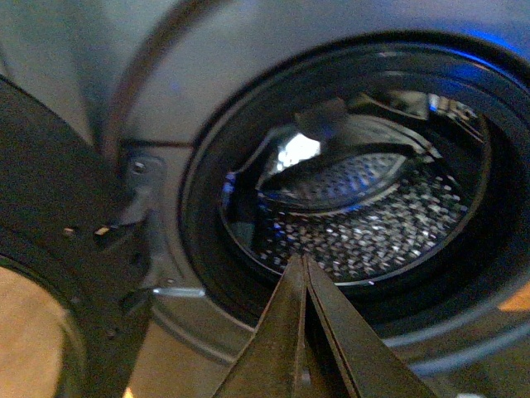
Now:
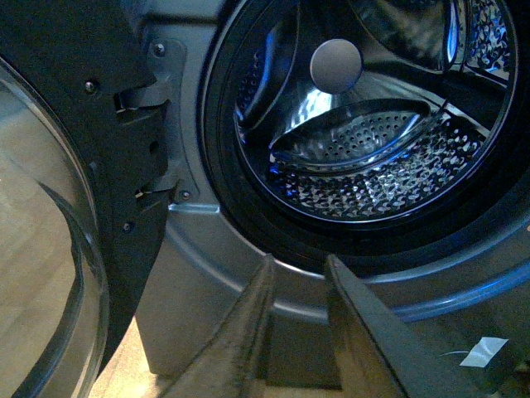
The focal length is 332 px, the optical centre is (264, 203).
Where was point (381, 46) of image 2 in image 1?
[368, 97]
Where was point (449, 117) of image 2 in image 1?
[433, 160]
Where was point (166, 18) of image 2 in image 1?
[145, 143]
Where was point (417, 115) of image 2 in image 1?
[403, 157]
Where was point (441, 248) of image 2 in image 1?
[419, 321]
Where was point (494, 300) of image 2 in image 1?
[471, 366]
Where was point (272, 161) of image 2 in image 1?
[261, 198]
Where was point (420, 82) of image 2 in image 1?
[406, 124]
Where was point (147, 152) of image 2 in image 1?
[130, 264]
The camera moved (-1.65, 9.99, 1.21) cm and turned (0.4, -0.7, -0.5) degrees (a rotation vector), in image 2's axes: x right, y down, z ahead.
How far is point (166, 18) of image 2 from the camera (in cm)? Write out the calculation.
In image 1: (145, 143)
Lens distortion: small
Without the rotation = (145, 143) rotated by (-0.4, 0.7, 0.5) degrees = (150, 145)
Disparity in y = 145 - 18 = 127 px
Pixels from centre = 145 - 203 = -58 px
Depth = (focal length · move down - pixels from centre · move ahead) / disparity = (332 · 9.99 - (-58) · 1.21) / 127 = (3316.68 - (-70.18)) / 127 = 3386.86 / 127 = 26.7 cm
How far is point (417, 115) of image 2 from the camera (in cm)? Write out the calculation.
In image 1: (403, 157)
Lens distortion: small
Without the rotation = (403, 157) rotated by (-0.4, 0.7, 0.5) degrees = (408, 160)
Disparity in y = 160 - 115 = 45 px
Pixels from centre = 160 - 203 = -43 px
Depth = (focal length · move down - pixels from centre · move ahead) / disparity = (332 · 9.99 - (-43) · 1.21) / 45 = (3316.68 - (-52.03)) / 45 = 3368.71 / 45 = 74.9 cm
